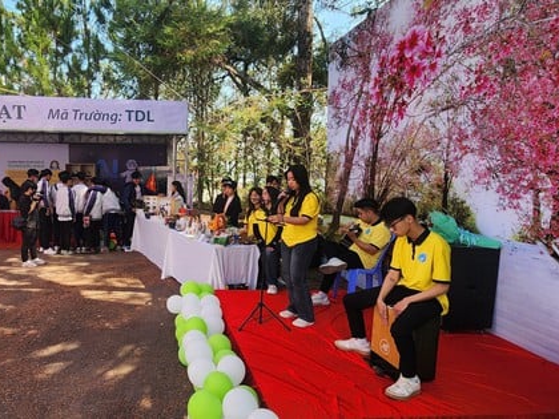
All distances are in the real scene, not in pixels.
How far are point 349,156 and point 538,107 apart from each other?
301 centimetres

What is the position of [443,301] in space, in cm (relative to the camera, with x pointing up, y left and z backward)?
(-53, -94, -263)

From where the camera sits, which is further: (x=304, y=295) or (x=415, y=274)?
(x=304, y=295)

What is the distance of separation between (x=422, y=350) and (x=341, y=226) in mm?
3908

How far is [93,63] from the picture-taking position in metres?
15.7

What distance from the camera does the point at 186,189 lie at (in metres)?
8.39

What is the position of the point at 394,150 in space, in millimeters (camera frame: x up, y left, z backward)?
(675, -1310, -5218)

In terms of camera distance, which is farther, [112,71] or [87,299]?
[112,71]

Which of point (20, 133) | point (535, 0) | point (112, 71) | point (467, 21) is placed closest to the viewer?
point (535, 0)

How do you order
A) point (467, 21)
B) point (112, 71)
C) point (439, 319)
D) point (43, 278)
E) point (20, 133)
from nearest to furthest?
point (439, 319) → point (467, 21) → point (43, 278) → point (20, 133) → point (112, 71)

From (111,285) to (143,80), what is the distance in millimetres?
8954

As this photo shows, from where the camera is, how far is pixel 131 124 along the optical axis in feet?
24.5

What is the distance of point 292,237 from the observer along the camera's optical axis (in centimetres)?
364

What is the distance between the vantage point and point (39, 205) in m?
5.73

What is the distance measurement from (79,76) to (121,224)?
1054 cm

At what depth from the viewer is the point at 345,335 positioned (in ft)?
11.6

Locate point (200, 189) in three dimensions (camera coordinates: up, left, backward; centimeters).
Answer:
(63, 250, -1362)

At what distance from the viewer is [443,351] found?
3.30m

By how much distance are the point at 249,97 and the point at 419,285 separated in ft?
26.7

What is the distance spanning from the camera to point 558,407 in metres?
2.58

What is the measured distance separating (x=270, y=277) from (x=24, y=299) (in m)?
2.66

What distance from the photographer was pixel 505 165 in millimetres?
3685

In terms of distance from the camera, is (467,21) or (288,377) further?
(467,21)
